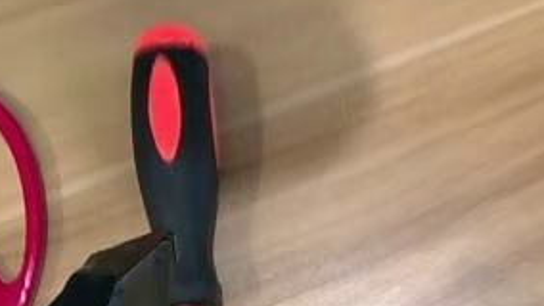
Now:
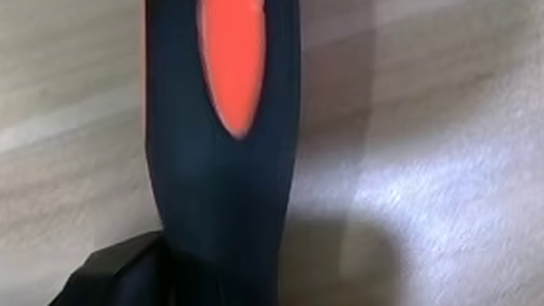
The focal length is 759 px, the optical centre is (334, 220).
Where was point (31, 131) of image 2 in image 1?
[94, 178]
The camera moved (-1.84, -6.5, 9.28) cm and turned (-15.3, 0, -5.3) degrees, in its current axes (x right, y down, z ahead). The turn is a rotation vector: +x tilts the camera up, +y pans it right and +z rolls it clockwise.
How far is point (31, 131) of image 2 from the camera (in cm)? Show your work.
In image 1: (94, 178)
Lens distortion: small
Without the rotation = (94, 178) rotated by (15.3, 0, 5.3) degrees = (95, -57)
Parallax in y = -57 - 131 = -188 px
Pixels from centre = -57 - 220 = -277 px
Depth = (focal length * move down - pixels from centre * move ahead) / parallax = (759 * (-6.5) - (-277) * 9.28) / (-188) = (-4933.5 - (-2570.56)) / (-188) = -2362.94 / (-188) = 12.6 cm
